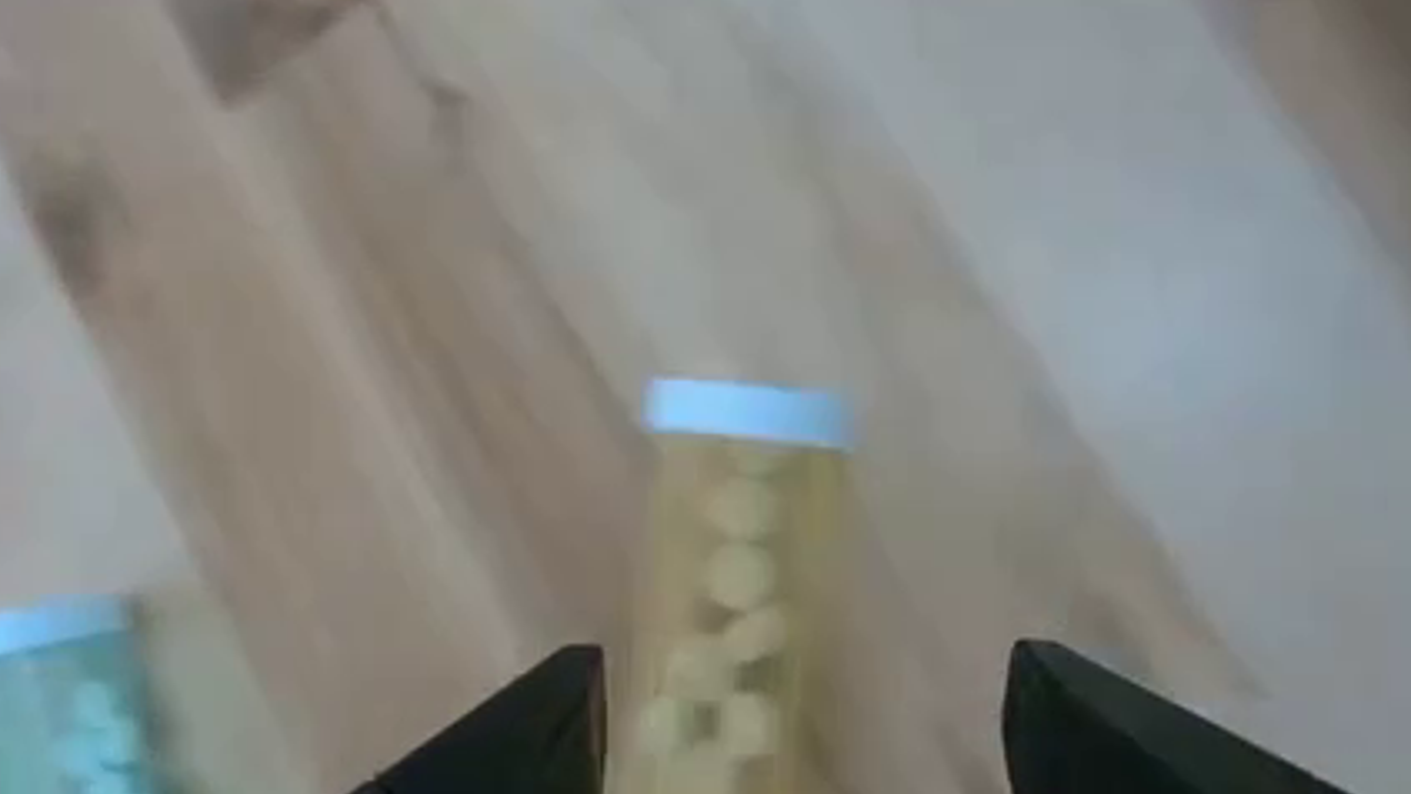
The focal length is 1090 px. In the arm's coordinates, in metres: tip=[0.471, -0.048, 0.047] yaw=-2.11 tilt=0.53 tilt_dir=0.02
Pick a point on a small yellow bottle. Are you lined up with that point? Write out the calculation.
Small yellow bottle: pixel (718, 685)
Going straight down, the gripper lands at: (878, 659)
Gap right in the image ~ -0.021 m
Gap up in the image ~ -0.003 m
Image right, in the arm's axes = (cos(yaw), sin(yaw)) = (cos(-2.11), sin(-2.11)) = (-0.513, -0.858)
Image up, in the arm's axes = (-sin(yaw), cos(yaw)) = (0.858, -0.513)
Move = gap right * image right + gap up * image up = -0.021 * (-0.513, -0.858) + (-0.003) * (0.858, -0.513) = (0.008, 0.020) m
New position = tip + move = (0.471, -0.048) + (0.008, 0.020) = (0.479, -0.028) m
Length of the move = sqrt(0.008**2 + 0.020**2) = 0.022 m
Lined up (within 0.02 m)? 0.022 >= 0.02, so no
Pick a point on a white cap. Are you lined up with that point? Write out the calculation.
White cap: pixel (68, 618)
Going straight down, the gripper lands at: (878, 659)
Gap right in the image ~ -0.126 m
Gap up in the image ~ 0.005 m
Image right, in the arm's axes = (cos(yaw), sin(yaw)) = (cos(-2.11), sin(-2.11)) = (-0.513, -0.858)
Image up, in the arm's axes = (-sin(yaw), cos(yaw)) = (0.858, -0.513)
Move = gap right * image right + gap up * image up = -0.126 * (-0.513, -0.858) + 0.005 * (0.858, -0.513) = (0.069, 0.106) m
New position = tip + move = (0.471, -0.048) + (0.069, 0.106) = (0.540, 0.058) m
Length of the move = sqrt(0.069**2 + 0.106**2) = 0.126 m
Lined up (within 0.02 m)? 0.126 >= 0.02, so no
